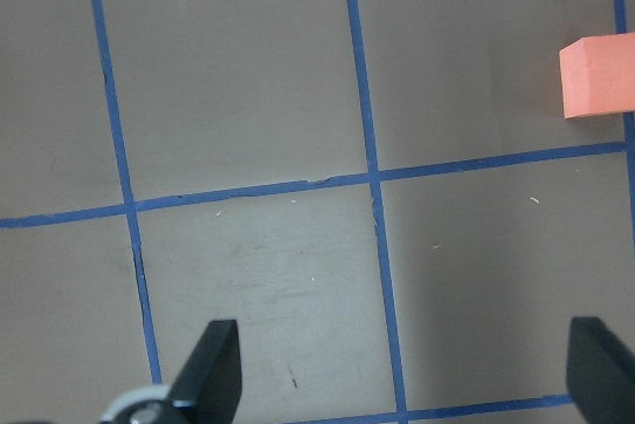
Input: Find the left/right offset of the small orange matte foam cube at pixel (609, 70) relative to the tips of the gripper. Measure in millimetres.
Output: Right by 182 mm
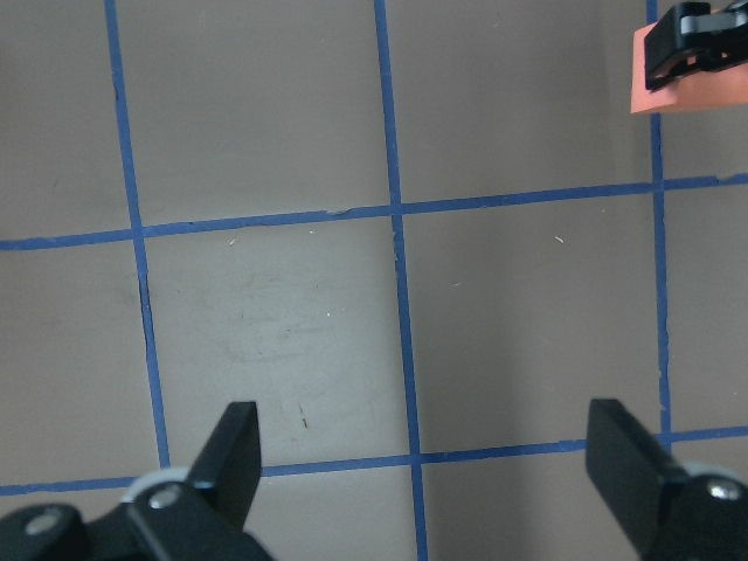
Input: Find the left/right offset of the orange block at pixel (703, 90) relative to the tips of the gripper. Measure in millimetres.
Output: Right by 182 mm
